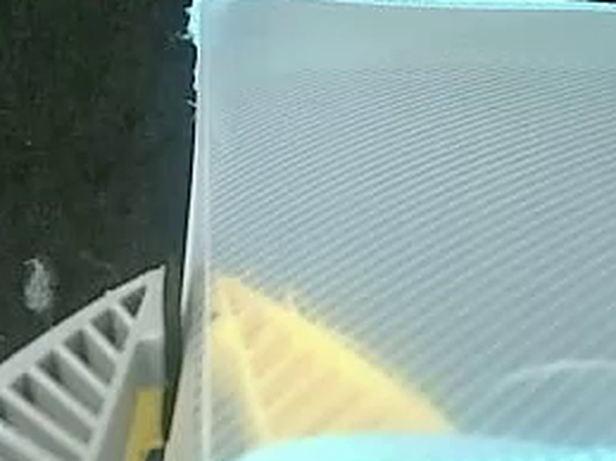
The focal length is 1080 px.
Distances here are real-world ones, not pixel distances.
Between the point at [86, 179] and the point at [148, 131], the distance is 2 centimetres.
The 3D distance between the point at [110, 217] and the point at [108, 58] comes to 4 centimetres.
The distance between the lens and the point at [108, 58] is 26 centimetres.
The camera is separated from the point at [177, 1] by 26 centimetres.
Seen from the camera, the point at [86, 179] lies at a depth of 26 centimetres.
From the viewpoint of this photo, the point at [110, 217] is 26 centimetres away.
From the viewpoint of this photo, the point at [148, 131] is 26 centimetres away.
